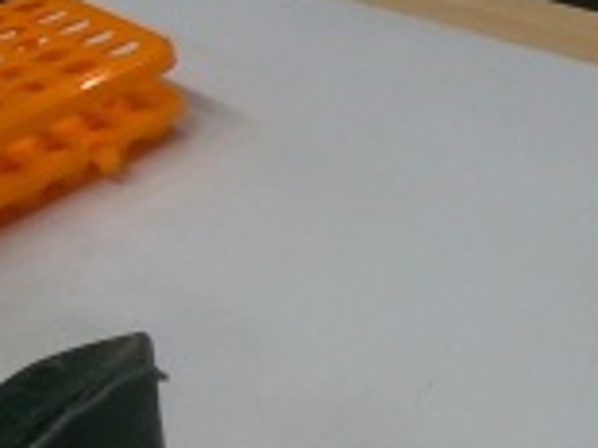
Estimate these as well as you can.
Which of the point at (36, 32) and the point at (422, 187) is the camera farther from?
=> point at (36, 32)
what depth is the point at (545, 198) at
I need it in centimeters.
=> 34.9
What depth does the camera see the point at (545, 83) at, in centimeters?
=> 42.7
What depth does the camera see the point at (507, 67) at, in centimeters?
=> 44.7
